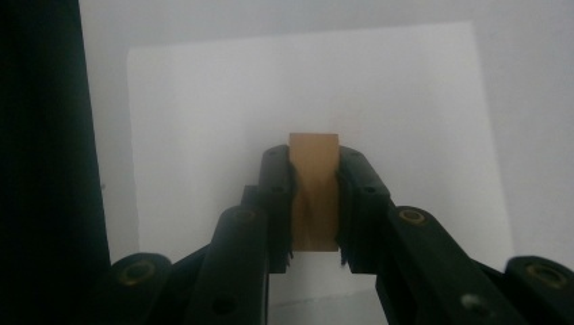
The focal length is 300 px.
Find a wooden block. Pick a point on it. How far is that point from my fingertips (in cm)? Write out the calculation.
Where the fingertips would meet: pixel (309, 179), depth ≈ 11.2 cm
Wooden block: pixel (313, 148), depth ≈ 9.1 cm
Ahead = object depth - fingertip depth = 9.1 - 11.2 = -2.1 cm
Right of the fingertips ≈ 0.0 cm
Down from the fingertips ≈ -1.1 cm
Total distance = √(ahead² + right² + down²) = √((-2.1)² + 0.0² + (-1.1)²) = 2.4 cm
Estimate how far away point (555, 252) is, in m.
0.119
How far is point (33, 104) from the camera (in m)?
0.111
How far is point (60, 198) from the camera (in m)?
0.109
